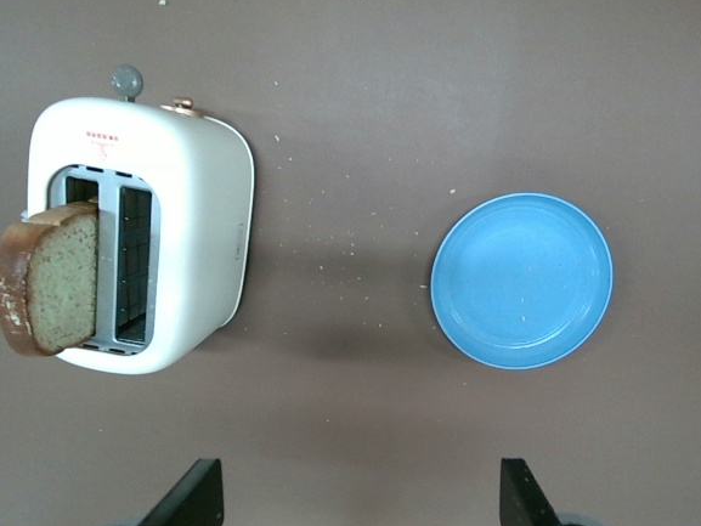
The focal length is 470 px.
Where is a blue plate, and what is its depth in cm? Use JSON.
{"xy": [523, 270], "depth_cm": 52.7}
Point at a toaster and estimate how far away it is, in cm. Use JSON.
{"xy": [168, 170], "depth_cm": 35.4}
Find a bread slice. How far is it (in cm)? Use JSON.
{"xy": [46, 252], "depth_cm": 31.8}
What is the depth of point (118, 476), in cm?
60.8
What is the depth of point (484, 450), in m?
0.59
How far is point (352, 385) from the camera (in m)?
0.57
